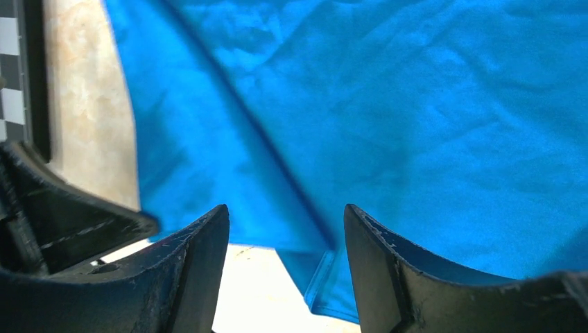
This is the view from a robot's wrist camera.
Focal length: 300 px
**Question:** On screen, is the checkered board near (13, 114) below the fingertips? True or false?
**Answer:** false

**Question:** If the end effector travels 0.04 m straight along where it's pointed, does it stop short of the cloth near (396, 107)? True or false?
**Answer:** true

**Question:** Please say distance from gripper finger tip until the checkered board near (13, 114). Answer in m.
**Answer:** 0.361

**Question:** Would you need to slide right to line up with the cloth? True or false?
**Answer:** true

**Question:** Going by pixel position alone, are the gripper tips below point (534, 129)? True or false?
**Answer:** true

